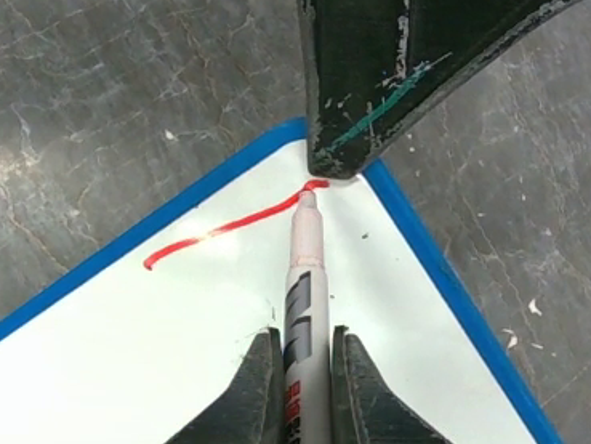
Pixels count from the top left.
Seen from the camera, the spot at pixel x=120, y=29 lies at a depth of 34.0 cm.
From the camera's viewpoint, the farther of the spot at pixel x=241, y=68 and the spot at pixel x=572, y=265 is the spot at pixel x=572, y=265.
The spot at pixel x=237, y=335 is at a depth of 22.1 cm.
Of the pair the spot at pixel x=34, y=76 and the spot at pixel x=393, y=90, the one farther out is the spot at pixel x=34, y=76.
The spot at pixel x=353, y=329 lies at roughly 20.8 cm from the camera.
The vector from the spot at pixel x=572, y=265 to the spot at pixel x=393, y=90 has a length of 28.7 cm.
